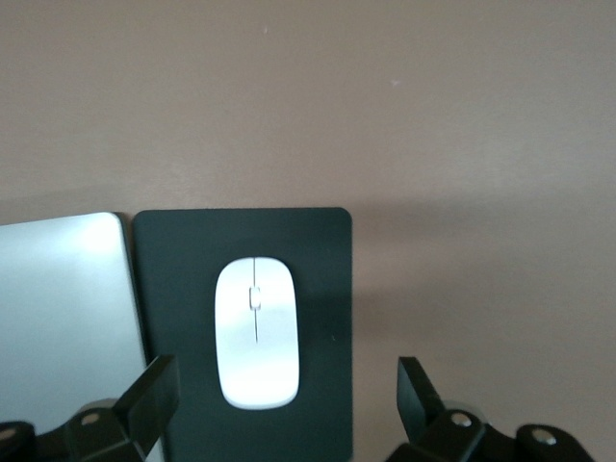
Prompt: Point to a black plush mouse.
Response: Not in the image.

